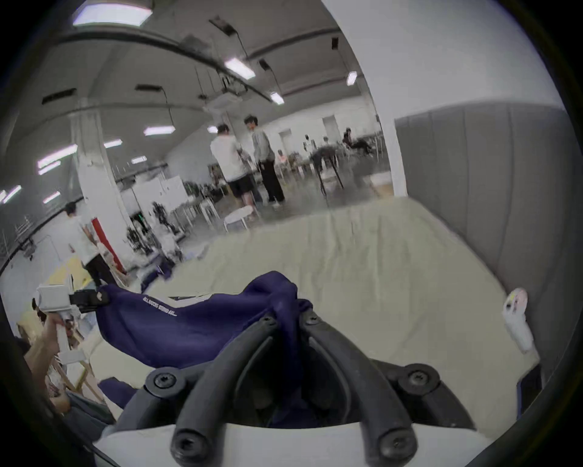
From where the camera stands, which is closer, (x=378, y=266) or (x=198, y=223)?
(x=378, y=266)

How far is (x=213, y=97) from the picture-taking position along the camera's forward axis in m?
3.94

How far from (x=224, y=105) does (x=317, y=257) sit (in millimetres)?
6330

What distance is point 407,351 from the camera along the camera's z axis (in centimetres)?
21.8

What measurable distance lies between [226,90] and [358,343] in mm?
6166

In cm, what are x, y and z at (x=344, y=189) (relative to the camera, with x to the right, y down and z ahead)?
(94.0, -78.7, 290.2)

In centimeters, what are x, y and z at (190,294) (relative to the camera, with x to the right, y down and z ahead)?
(-41.2, 24.7, 60.1)

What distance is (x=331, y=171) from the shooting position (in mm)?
2860

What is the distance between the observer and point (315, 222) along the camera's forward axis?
82.8 cm

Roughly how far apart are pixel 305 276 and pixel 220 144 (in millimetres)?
2686

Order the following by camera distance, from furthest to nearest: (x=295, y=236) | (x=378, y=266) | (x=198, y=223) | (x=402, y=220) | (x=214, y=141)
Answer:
1. (x=198, y=223)
2. (x=214, y=141)
3. (x=295, y=236)
4. (x=402, y=220)
5. (x=378, y=266)

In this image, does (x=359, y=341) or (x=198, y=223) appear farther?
(x=198, y=223)

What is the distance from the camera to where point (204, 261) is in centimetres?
85.2

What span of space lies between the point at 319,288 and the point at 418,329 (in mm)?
267

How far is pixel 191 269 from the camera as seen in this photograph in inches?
32.46

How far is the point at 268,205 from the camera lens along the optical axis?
3.64 metres

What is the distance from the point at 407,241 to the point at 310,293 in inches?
13.49

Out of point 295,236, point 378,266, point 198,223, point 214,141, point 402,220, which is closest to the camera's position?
point 378,266

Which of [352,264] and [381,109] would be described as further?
[381,109]

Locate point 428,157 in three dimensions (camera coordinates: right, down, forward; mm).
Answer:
(488, -275, 451)

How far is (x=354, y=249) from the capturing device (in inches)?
21.07

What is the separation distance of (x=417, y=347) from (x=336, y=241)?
441 mm

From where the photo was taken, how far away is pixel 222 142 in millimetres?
2360
